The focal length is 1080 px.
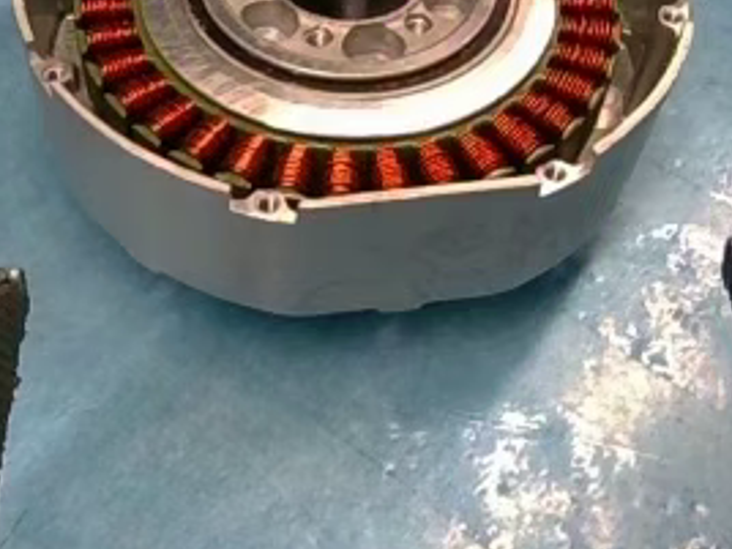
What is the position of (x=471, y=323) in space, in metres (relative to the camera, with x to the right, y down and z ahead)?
(0.015, 0.007, 0.154)

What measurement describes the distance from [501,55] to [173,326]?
0.059 metres

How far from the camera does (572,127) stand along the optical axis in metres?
0.143

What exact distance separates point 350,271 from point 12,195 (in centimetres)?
5.9

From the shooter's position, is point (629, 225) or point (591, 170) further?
point (629, 225)

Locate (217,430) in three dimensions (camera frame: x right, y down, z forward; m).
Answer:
(-0.019, 0.020, 0.142)

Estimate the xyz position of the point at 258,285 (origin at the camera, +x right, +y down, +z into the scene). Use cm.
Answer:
(-1.4, 0.1, 13.7)

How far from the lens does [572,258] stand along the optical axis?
0.530 ft

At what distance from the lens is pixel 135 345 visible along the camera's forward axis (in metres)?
0.148

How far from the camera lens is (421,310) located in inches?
6.09

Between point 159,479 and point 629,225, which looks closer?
point 159,479

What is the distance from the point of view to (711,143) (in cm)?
17.7

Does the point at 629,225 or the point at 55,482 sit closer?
the point at 55,482

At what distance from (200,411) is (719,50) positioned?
0.111 m

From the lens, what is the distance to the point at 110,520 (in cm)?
13.4

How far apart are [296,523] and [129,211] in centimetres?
4.4

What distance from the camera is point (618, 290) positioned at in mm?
158

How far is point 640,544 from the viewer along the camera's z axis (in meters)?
0.138

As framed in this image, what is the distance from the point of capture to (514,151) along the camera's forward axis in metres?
0.139

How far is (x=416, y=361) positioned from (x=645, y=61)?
54 mm

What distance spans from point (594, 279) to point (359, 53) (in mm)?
48
